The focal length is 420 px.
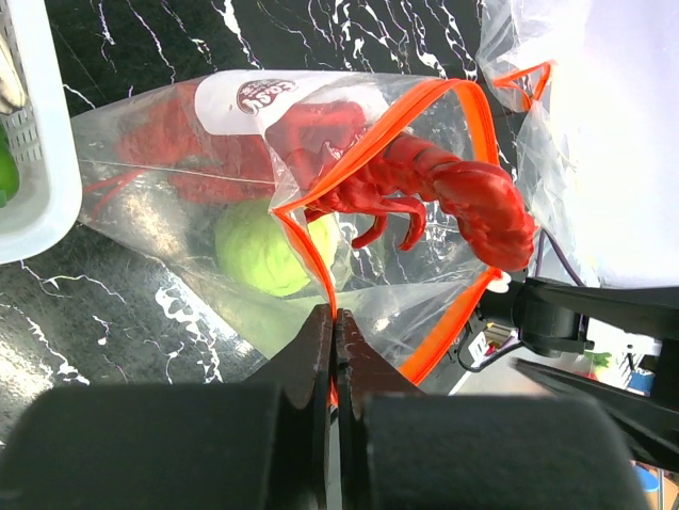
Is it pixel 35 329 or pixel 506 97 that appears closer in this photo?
pixel 35 329

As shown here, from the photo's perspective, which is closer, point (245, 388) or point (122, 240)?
point (245, 388)

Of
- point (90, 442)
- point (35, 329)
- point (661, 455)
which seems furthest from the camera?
point (35, 329)

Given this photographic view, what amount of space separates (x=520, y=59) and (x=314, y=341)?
50.5 cm

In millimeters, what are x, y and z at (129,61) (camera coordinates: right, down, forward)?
(-161, -148, 317)

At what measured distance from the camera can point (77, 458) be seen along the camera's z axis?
3.0 cm

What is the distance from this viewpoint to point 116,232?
1.068 ft

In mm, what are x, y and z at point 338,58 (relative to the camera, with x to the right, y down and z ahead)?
(-1, -199, 420)

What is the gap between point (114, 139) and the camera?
299 millimetres

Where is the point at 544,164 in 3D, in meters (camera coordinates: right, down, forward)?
(0.268, -0.118, 0.542)

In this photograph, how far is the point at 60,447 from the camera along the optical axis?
3.1 centimetres

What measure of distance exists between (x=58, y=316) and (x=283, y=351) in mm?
293

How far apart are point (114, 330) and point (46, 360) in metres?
0.049

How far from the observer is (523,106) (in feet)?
1.810

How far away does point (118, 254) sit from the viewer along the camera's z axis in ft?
1.079

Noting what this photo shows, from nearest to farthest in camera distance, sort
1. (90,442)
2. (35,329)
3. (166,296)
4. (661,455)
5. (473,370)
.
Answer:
(90,442) < (661,455) < (35,329) < (166,296) < (473,370)

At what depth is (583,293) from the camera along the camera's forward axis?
0.233 metres

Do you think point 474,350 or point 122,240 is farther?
point 474,350

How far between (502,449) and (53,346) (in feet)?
1.199

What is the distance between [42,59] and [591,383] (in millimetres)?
323

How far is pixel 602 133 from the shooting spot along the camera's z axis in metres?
0.616

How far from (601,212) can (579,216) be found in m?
0.192

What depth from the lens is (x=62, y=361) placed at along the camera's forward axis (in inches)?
12.42
